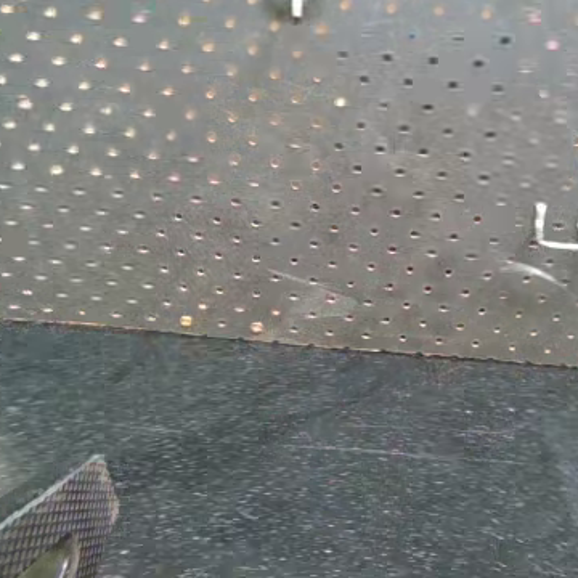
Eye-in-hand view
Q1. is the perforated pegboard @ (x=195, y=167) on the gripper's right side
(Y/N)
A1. N

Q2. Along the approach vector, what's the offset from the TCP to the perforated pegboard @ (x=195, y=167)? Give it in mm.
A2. Looks like 251 millimetres.

